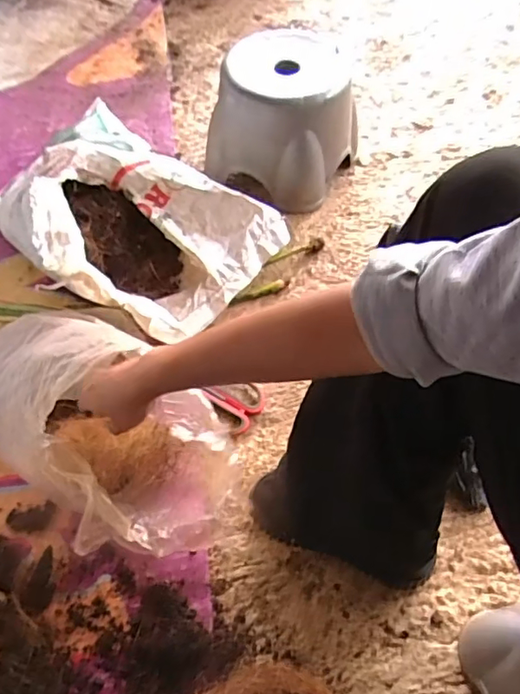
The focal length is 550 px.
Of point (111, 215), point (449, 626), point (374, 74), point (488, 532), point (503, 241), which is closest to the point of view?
point (503, 241)

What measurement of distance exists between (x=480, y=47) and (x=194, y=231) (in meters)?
0.833

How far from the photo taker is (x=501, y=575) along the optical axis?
639mm

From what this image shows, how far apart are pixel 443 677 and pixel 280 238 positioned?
2.135ft

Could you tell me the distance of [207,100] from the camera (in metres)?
1.192

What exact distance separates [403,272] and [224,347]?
0.155 meters

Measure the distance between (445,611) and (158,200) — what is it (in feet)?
2.319

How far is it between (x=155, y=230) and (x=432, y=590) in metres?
0.655

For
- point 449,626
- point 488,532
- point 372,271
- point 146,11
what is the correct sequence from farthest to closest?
point 146,11 > point 488,532 > point 449,626 > point 372,271

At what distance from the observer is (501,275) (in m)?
0.301

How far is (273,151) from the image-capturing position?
929 mm

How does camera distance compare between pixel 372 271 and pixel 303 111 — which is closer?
pixel 372 271

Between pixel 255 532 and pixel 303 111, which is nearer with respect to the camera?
pixel 255 532

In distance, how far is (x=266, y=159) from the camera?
94.8cm

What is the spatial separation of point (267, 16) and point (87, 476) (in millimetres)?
1229

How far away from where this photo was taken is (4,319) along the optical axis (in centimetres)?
88.1

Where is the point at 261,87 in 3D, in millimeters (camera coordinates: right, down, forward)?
(1, -390, 914)

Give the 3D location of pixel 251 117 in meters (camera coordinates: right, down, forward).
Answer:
(-0.014, -0.346, 0.910)

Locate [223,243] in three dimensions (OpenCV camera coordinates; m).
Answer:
(-0.058, -0.149, 0.868)

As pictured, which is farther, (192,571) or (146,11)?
(146,11)

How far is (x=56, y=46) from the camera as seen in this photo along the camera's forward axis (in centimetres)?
132.5

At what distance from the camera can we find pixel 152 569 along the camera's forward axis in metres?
0.642

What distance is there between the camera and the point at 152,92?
120.7 cm
